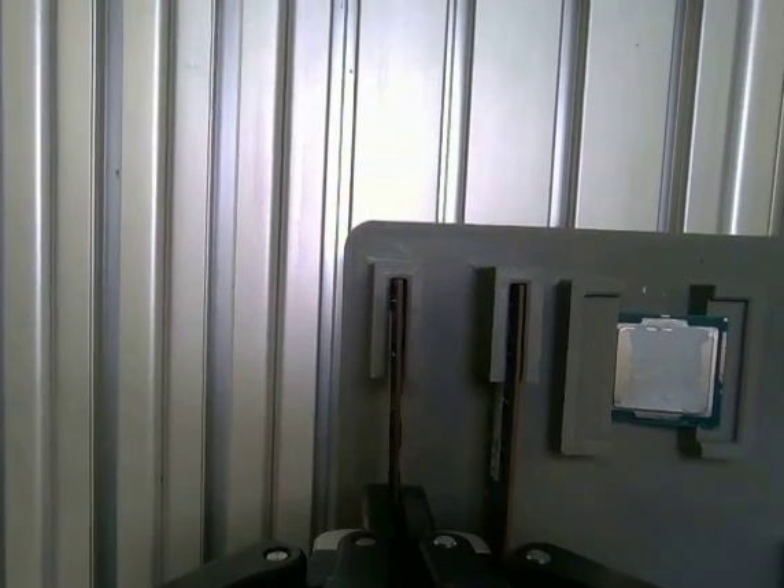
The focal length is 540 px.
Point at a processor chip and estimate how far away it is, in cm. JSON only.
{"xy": [669, 357], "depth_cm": 17.5}
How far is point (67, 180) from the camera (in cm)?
18.3
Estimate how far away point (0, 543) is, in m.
0.191
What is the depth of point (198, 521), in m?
0.192
